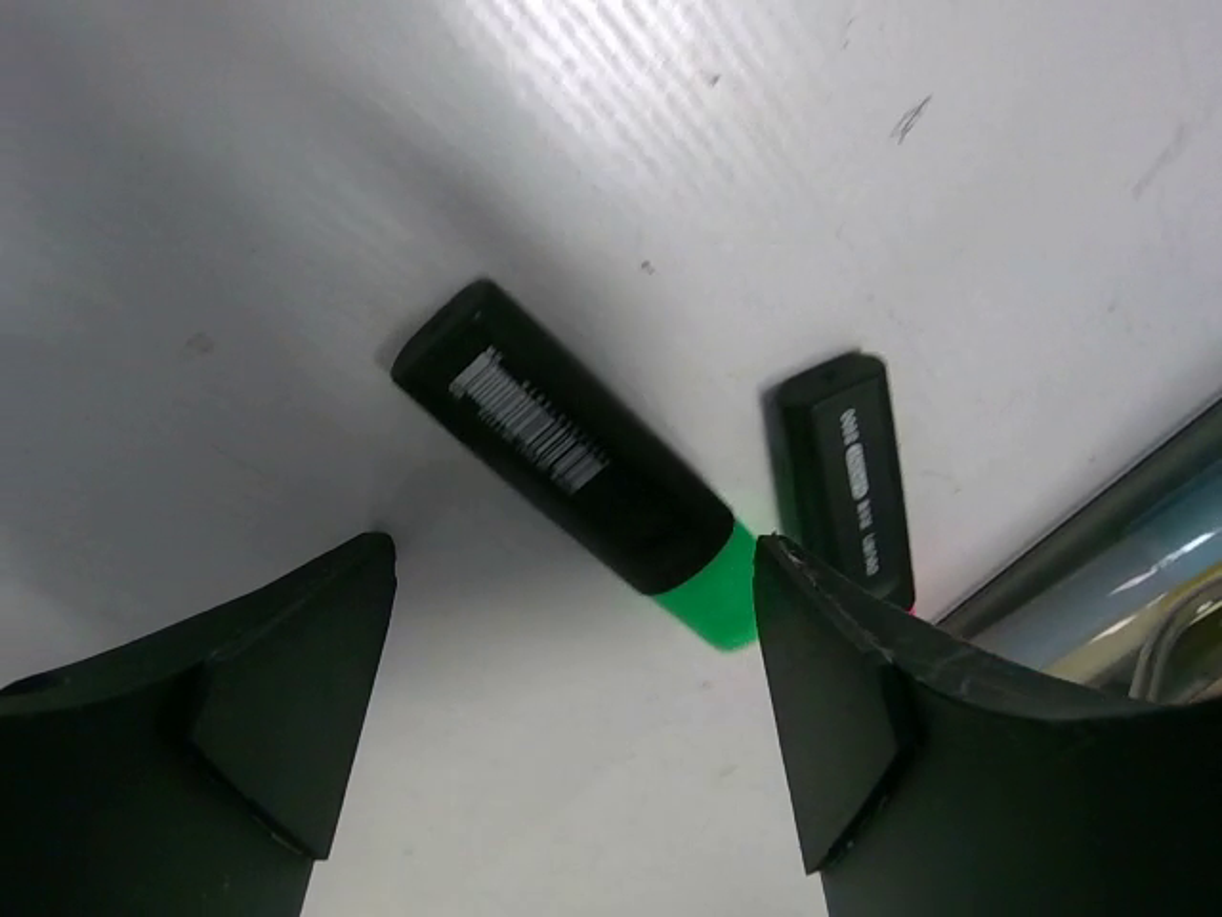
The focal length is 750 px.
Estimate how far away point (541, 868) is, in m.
0.239
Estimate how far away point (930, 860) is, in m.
0.071
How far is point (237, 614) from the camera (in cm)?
9.9
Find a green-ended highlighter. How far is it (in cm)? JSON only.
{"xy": [482, 367], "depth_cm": 12.2}
